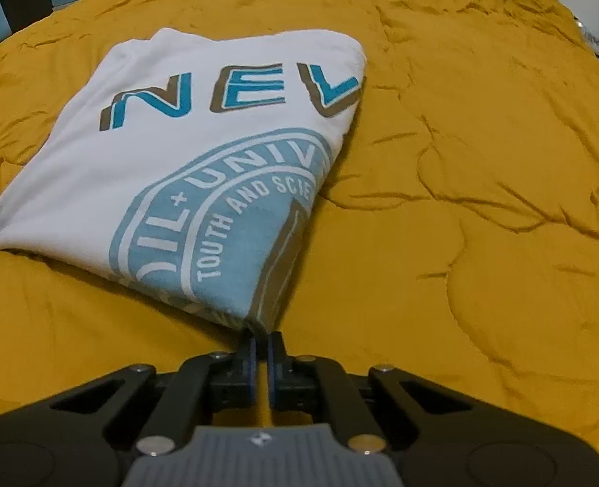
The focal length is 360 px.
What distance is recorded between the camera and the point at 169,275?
0.465 feet

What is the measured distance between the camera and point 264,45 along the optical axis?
28.8cm

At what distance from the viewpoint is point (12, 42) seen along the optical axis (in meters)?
0.47

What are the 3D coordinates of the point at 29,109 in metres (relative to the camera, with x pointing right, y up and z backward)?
(-0.288, 0.152, -0.288)

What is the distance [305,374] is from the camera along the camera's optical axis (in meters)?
0.10

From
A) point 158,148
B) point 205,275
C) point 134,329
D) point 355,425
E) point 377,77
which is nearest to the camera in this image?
point 355,425

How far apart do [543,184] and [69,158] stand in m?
0.34

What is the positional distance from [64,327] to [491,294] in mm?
219

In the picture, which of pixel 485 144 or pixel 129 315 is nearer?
pixel 129 315

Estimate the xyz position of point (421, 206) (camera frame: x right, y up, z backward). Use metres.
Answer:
(0.076, 0.023, -0.213)

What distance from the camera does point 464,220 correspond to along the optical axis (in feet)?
0.68

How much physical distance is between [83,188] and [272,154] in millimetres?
109

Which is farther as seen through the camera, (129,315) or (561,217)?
(561,217)

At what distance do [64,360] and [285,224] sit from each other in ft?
0.39

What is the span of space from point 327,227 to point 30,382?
6.93 inches

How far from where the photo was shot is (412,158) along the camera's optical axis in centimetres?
24.4

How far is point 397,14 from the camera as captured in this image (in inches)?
19.23

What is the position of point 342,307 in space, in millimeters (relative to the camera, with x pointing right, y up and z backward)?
(20, -30, -166)

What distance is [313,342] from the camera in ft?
0.50

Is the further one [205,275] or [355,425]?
[205,275]

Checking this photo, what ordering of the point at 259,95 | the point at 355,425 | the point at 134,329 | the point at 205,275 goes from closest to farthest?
1. the point at 355,425
2. the point at 205,275
3. the point at 134,329
4. the point at 259,95

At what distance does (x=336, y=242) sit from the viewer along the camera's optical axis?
0.635 feet

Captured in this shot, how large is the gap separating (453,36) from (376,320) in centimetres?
48.5
